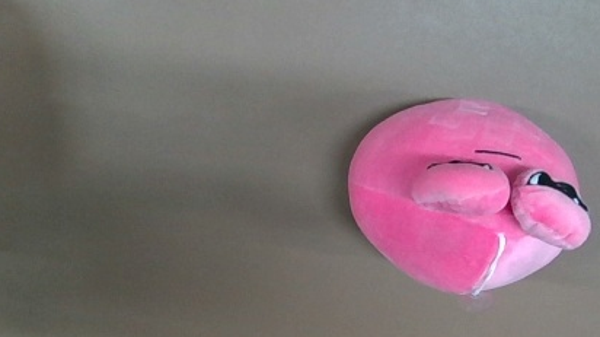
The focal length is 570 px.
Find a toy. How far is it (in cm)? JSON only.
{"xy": [463, 193], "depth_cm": 33.8}
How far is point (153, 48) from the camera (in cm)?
50.8
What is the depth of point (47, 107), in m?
0.532
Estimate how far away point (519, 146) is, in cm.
41.1
